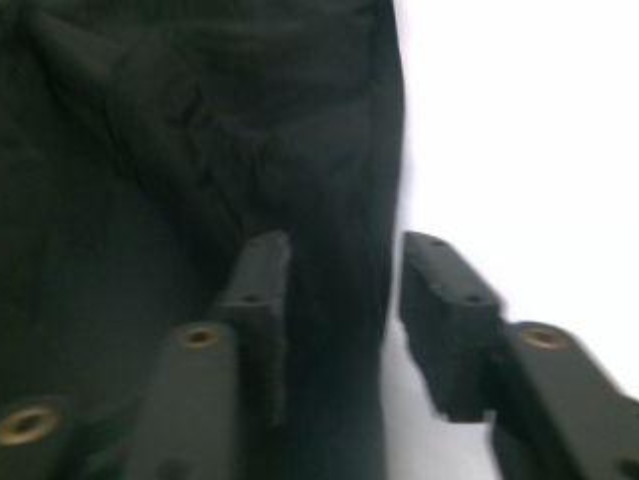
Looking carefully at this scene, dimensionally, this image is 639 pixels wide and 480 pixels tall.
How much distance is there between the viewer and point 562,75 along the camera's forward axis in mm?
213

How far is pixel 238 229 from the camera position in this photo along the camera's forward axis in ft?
0.522

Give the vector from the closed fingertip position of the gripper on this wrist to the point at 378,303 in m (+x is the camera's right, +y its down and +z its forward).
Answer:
(0.013, 0.013, 0.024)

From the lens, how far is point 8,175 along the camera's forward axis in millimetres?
170

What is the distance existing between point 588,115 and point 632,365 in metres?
0.115

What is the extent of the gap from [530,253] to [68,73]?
0.672 ft

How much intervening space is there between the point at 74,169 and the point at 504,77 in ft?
0.652

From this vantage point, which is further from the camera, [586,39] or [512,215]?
[586,39]

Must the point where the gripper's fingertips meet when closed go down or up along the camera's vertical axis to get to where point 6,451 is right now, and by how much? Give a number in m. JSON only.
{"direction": "down", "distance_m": 0.019}

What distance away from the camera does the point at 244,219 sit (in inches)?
6.32

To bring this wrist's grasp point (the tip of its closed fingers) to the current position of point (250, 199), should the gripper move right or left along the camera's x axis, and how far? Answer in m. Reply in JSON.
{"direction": "left", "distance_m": 0.031}

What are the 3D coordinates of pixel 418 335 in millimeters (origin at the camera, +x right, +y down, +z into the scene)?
(20, 19, 90)

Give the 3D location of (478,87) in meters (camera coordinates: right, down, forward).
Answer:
(0.075, -0.072, 0.207)

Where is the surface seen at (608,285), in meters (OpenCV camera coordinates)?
(0.103, 0.016, 0.157)

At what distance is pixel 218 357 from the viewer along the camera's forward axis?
0.212 feet

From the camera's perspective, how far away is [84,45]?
0.193 m

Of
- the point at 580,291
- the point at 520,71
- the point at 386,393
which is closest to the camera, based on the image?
the point at 386,393

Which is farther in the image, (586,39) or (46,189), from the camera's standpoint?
(586,39)

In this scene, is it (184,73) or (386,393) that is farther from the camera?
(184,73)

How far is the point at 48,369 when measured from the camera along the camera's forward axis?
0.432 ft

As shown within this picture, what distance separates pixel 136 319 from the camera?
0.140 metres

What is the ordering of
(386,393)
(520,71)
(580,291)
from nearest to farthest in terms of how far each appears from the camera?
(386,393)
(580,291)
(520,71)

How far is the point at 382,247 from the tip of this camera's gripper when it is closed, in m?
0.039

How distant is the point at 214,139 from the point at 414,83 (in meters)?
0.099

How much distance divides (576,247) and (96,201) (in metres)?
0.184

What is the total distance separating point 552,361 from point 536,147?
152 mm

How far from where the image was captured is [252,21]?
20.2cm
